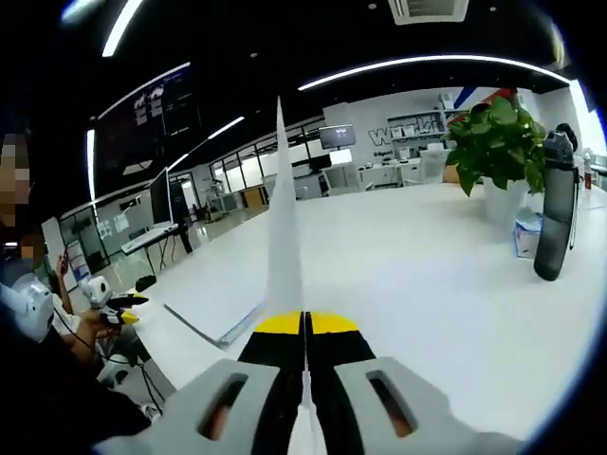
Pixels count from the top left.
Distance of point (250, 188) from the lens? ~5.47 meters.
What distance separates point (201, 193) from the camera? ~5.24 meters.
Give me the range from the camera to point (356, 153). ~5.08 meters.
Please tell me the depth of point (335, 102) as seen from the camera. ~4.63 meters.
